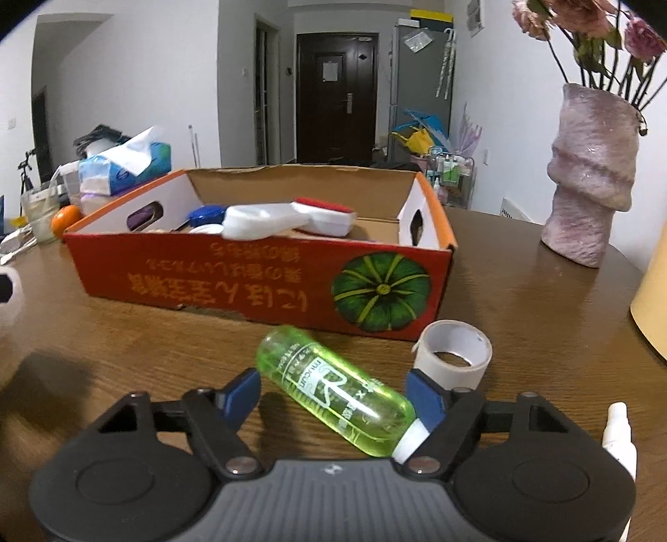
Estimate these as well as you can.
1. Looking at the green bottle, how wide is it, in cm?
approximately 3.1 cm
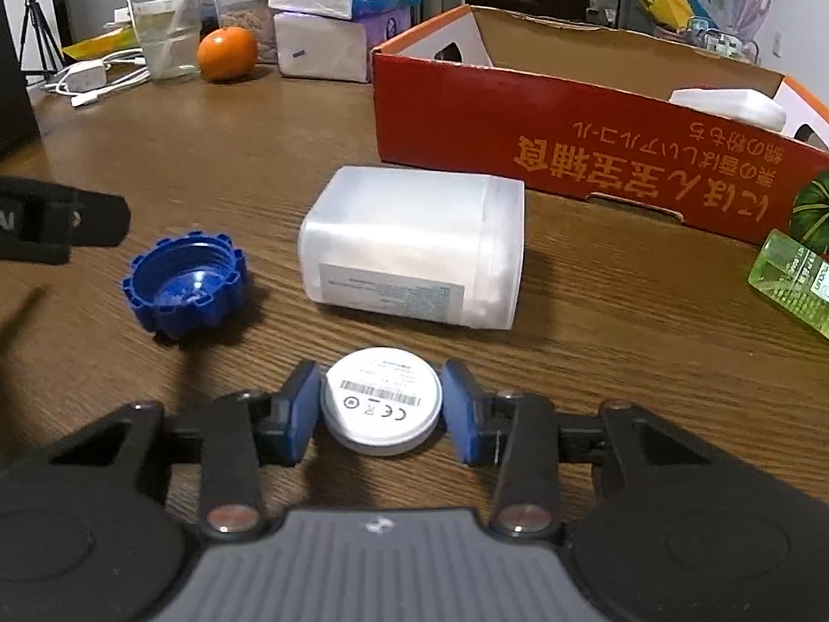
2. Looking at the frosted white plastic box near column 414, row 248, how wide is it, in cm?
approximately 8.1 cm
